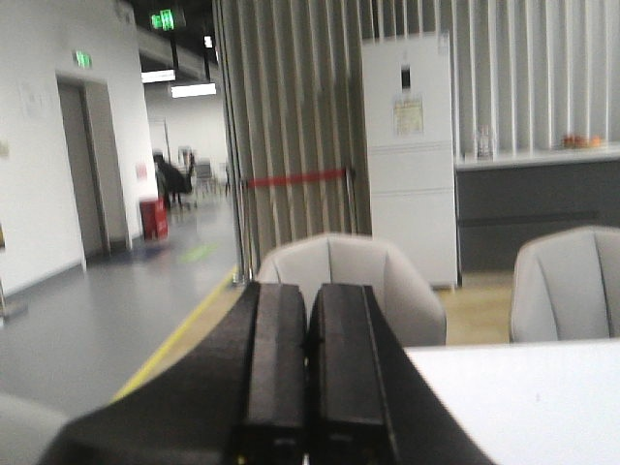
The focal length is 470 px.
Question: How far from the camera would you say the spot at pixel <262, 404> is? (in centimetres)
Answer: 7.3 cm

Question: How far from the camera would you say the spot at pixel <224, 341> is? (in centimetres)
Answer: 8.9 cm

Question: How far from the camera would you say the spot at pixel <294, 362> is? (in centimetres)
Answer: 8.5 cm

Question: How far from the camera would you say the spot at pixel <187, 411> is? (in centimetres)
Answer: 7.0 cm

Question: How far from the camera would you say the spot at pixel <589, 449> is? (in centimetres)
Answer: 62.5 cm

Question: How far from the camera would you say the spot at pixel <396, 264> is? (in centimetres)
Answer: 120.7 cm

